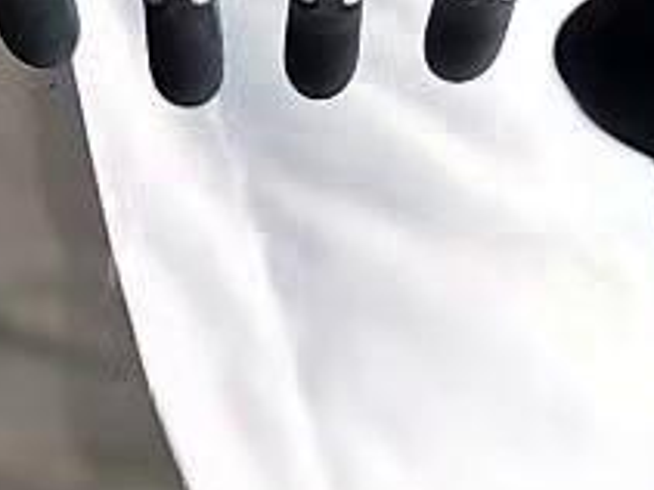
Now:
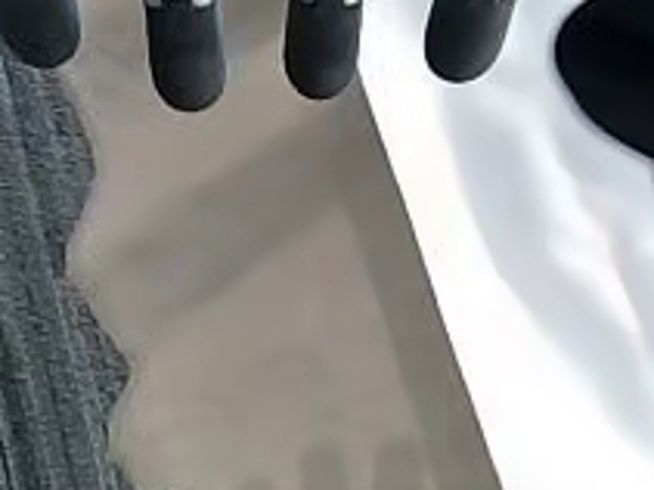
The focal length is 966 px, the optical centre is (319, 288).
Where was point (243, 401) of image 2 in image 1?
out of view
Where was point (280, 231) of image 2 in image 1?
out of view
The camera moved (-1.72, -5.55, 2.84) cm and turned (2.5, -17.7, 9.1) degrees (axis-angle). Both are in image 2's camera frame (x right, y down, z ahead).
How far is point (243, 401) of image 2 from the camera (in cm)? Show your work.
In image 1: out of view, so can't triangulate
Depth ≈ 33.8 cm
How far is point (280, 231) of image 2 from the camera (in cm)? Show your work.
In image 1: out of view, so can't triangulate
Depth ≈ 34.0 cm
